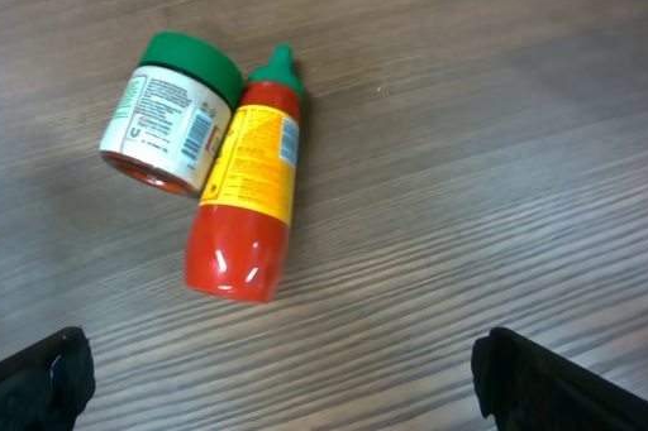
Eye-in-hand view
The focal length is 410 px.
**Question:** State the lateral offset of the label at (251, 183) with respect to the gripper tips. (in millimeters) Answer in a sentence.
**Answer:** To line the gripper up with the label at (251, 183), it needs to move 22 mm left.

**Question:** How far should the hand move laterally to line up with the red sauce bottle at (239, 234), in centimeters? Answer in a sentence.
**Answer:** The left/right displacement of the red sauce bottle at (239, 234) relative to the tool tip is 2.7 cm left.

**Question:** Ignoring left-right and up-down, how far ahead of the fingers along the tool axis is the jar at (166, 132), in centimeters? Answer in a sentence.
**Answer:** The jar at (166, 132) lies ahead of the gripper tips, along the gripper axis, by 15.3 cm.

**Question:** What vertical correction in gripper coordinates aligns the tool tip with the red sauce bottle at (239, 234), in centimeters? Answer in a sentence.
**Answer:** The TCP, moving up or down in the gripper frame to center on the red sauce bottle at (239, 234), needs to go 4.5 cm down.

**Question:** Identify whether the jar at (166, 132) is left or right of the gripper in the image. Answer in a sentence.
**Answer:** For alignment with the jar at (166, 132), the direction of travel is left.

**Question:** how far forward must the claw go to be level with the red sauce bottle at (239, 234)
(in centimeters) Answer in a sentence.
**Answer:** Depth-wise, along the approach, the red sauce bottle at (239, 234) lies in front of the fingers by 13.0 cm.

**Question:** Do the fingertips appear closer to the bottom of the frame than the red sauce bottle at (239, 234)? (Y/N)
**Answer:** Y.

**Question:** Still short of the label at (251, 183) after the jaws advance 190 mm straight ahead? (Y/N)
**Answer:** N.

